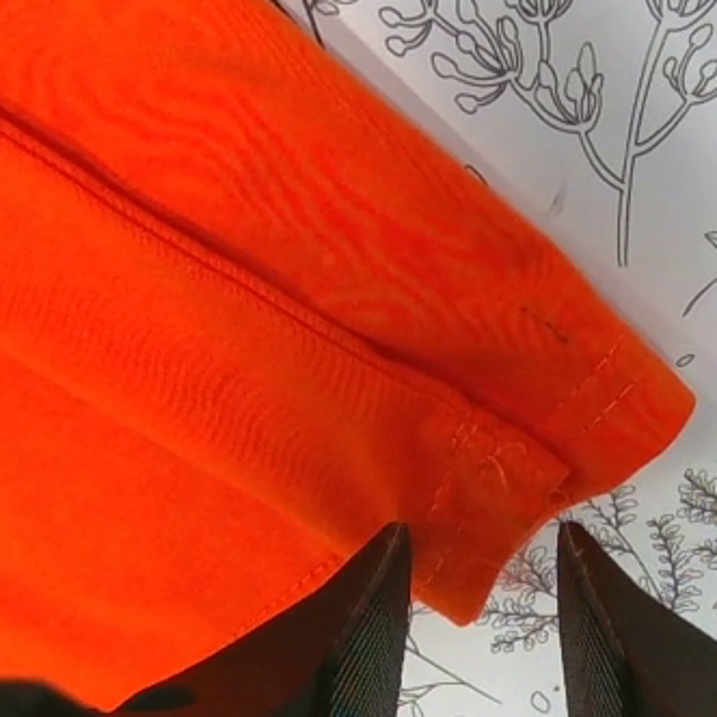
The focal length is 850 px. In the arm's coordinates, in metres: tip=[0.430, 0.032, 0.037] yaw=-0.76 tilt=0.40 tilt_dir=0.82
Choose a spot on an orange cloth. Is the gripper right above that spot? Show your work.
Orange cloth: pixel (158, 320)
Going straight down, the gripper lands at: (481, 524)
Error right in the picture ≈ -0.054 m
Error up in the picture ≈ 0.037 m
Picture right, in the arm's axes = (cos(yaw), sin(yaw)) = (cos(-0.76), sin(-0.76)) = (0.725, -0.689)
Picture up, in the arm's axes = (-sin(yaw), cos(yaw)) = (0.689, 0.725)
Move = error right × picture right + error up × picture up = -0.054 × (0.725, -0.689) + 0.037 × (0.689, 0.725) = (-0.014, 0.064) m
New position = tip + move = (0.430, 0.032) + (-0.014, 0.064) = (0.416, 0.096) m
Distance to move = √((-0.014)² + 0.064²) = 0.066 m
Lined up (within 0.02 m)? 0.066 ≥ 0.02, so no
